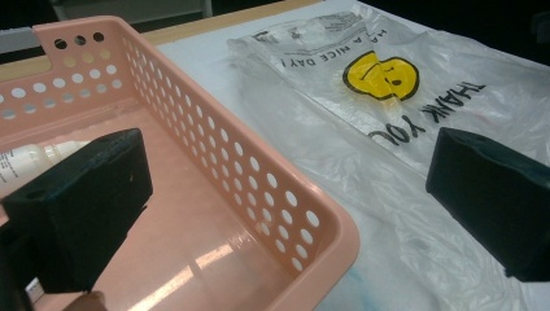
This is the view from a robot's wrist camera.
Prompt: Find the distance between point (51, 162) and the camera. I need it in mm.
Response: That's 209 mm.

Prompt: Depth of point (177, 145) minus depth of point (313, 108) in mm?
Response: About -57 mm.

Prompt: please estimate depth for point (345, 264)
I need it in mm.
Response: It's 105 mm away.

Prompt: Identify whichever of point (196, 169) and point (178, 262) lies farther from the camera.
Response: Probably point (196, 169).

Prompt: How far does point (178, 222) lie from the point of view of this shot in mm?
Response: Roughly 204 mm from the viewpoint.

